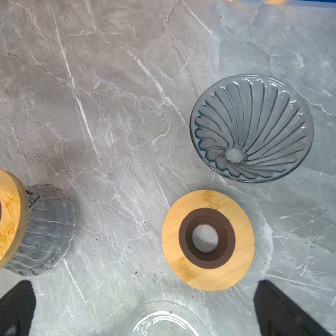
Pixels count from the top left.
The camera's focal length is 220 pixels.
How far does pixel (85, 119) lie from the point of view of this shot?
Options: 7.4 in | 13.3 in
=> 13.3 in
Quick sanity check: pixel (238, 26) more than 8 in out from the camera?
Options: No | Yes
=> Yes
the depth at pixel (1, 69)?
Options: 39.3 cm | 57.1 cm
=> 39.3 cm
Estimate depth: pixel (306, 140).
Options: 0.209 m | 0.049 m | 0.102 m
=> 0.209 m
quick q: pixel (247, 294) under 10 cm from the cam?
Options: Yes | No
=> No
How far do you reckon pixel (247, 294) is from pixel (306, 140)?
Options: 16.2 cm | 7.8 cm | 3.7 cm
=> 16.2 cm
